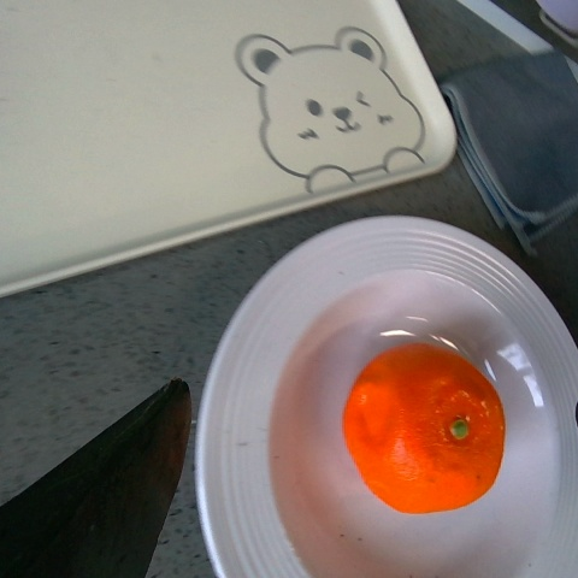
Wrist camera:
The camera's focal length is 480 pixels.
distance left right from fingers to the orange near (424,422)? (Unit: mm)
Right: 27 mm.
left/right distance from the fingertips to the plate near (287,508)
(Unit: mm)
Left: 29 mm.
How much does the wrist need to advance for the fingertips to be even with the plate near (287,508)? (Unit: mm)
51 mm.
So how far away from us is the orange near (424,422) in this picture? (Unit: mm)
198 mm.
